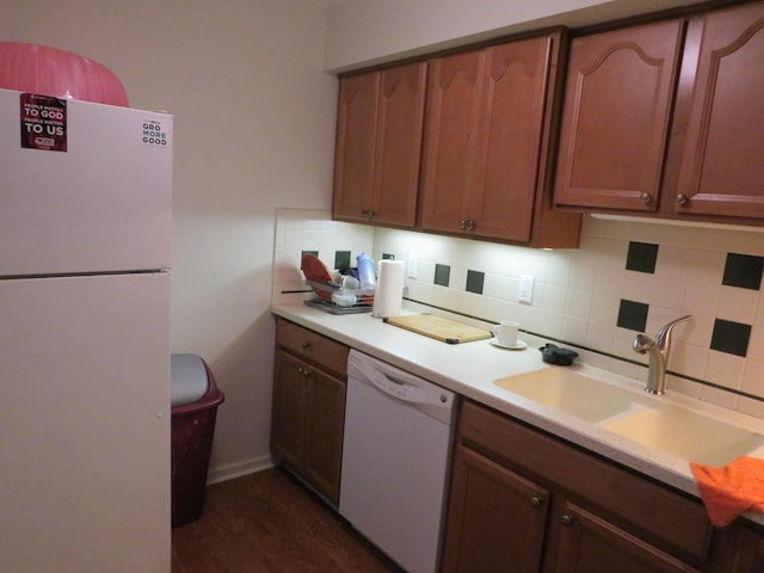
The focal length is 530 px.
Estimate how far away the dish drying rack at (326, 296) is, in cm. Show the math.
Endpoints: (307, 299), (371, 311)
Physical size ≈ 33.1 cm
Apparent size = √((371 − 307)² + (311 − 299)²) = 65 px
Distance from the camera = focal length × physical size / apparent size = 530 × 33.1 / 65 = 269.9 cm
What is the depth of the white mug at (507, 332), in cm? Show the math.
Endpoints: (506, 320), (506, 346)
Physical size ≈ 10.7 cm
Apparent size = 346 − 320 = 26 px
Distance from the camera = focal length × physical size / apparent size = 530 × 10.7 / 26 = 218.1 cm
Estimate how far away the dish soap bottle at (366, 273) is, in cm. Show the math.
Endpoints: (362, 251), (369, 290)
Physical size ≈ 20.6 cm
Apparent size = √((369 − 362)² + (290 − 251)²) = 40 px
Distance from the camera = focal length × physical size / apparent size = 530 × 20.6 / 40 = 272.9 cm
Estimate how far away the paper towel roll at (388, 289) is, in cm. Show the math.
Endpoints: (391, 259), (386, 318)
Physical size ≈ 28.0 cm
Apparent size = √((391 − 386)² + (318 − 259)²) = 59 px
Distance from the camera = focal length × physical size / apparent size = 530 × 28.0 / 59 = 251.5 cm
